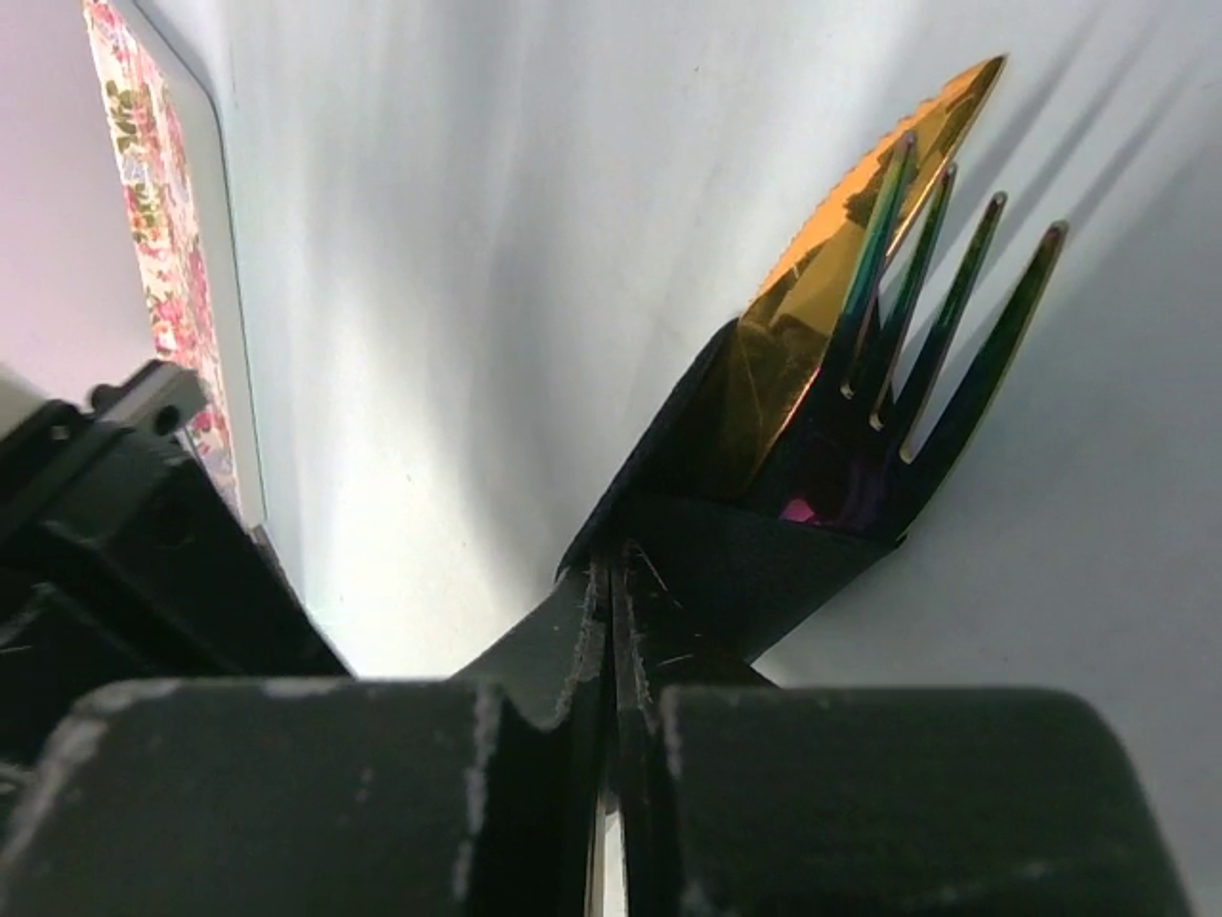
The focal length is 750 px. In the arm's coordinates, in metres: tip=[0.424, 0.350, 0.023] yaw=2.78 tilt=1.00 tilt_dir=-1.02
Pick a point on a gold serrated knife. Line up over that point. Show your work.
Gold serrated knife: pixel (757, 383)
Where the gripper would land: (664, 529)
Error right in the picture ≈ 0.030 m
Error up in the picture ≈ 0.038 m
Picture right, in the arm's axes = (cos(yaw), sin(yaw)) = (cos(2.78), sin(2.78)) = (-0.935, 0.354)
Picture up, in the arm's axes = (-sin(yaw), cos(yaw)) = (-0.354, -0.935)
Move = error right × picture right + error up × picture up = 0.030 × (-0.935, 0.354) + 0.038 × (-0.354, -0.935) = (-0.042, -0.025) m
New position = tip + move = (0.424, 0.350) + (-0.042, -0.025) = (0.382, 0.325) m
Distance to move = √((-0.042)² + (-0.025)²) = 0.049 m
Lined up already (within 0.02 m)? 0.049 ≥ 0.02, so no
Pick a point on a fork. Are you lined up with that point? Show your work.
Fork: pixel (850, 472)
Where the gripper would land: (664, 529)
Error right in the picture ≈ 0.047 m
Error up in the picture ≈ 0.028 m
Picture right, in the arm's axes = (cos(yaw), sin(yaw)) = (cos(2.78), sin(2.78)) = (-0.935, 0.354)
Picture up, in the arm's axes = (-sin(yaw), cos(yaw)) = (-0.354, -0.935)
Move = error right × picture right + error up × picture up = 0.047 × (-0.935, 0.354) + 0.028 × (-0.354, -0.935) = (-0.054, -0.010) m
New position = tip + move = (0.424, 0.350) + (-0.054, -0.010) = (0.370, 0.340) m
Distance to move = √((-0.054)² + (-0.010)²) = 0.055 m
Lined up (within 0.02 m)? 0.055 ≥ 0.02, so no
